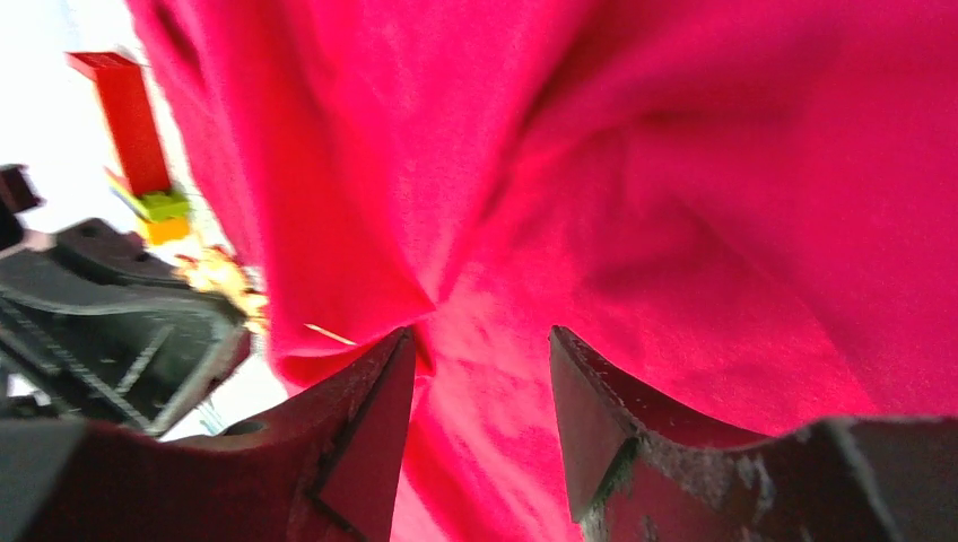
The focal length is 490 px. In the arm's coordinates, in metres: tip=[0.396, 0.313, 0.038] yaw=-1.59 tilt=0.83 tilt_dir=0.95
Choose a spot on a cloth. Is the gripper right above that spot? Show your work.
Cloth: pixel (646, 172)
Spot straight below the gripper: (537, 302)
Gap right in the image ~ 0.034 m
Gap up in the image ~ 0.051 m
Image right, in the arm's axes = (cos(yaw), sin(yaw)) = (cos(-1.59), sin(-1.59)) = (-0.019, -1.000)
Image up, in the arm's axes = (-sin(yaw), cos(yaw)) = (1.000, -0.019)
Move = gap right * image right + gap up * image up = 0.034 * (-0.019, -1.000) + 0.051 * (1.000, -0.019) = (0.050, -0.035) m
New position = tip + move = (0.396, 0.313) + (0.050, -0.035) = (0.446, 0.278) m
Distance to move = sqrt(0.050**2 + (-0.035)**2) = 0.061 m
Lined up (within 0.02 m)? 0.061 >= 0.02, so no
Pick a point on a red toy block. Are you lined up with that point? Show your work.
Red toy block: pixel (114, 73)
Spot straight below the gripper: (537, 302)
Gap right in the image ~ -0.364 m
Gap up in the image ~ 0.067 m
Image right, in the arm's axes = (cos(yaw), sin(yaw)) = (cos(-1.59), sin(-1.59)) = (-0.019, -1.000)
Image up, in the arm's axes = (-sin(yaw), cos(yaw)) = (1.000, -0.019)
Move = gap right * image right + gap up * image up = -0.364 * (-0.019, -1.000) + 0.067 * (1.000, -0.019) = (0.074, 0.363) m
New position = tip + move = (0.396, 0.313) + (0.074, 0.363) = (0.470, 0.676) m
Distance to move = sqrt(0.074**2 + 0.363**2) = 0.370 m
Lined up (within 0.02 m)? 0.370 >= 0.02, so no
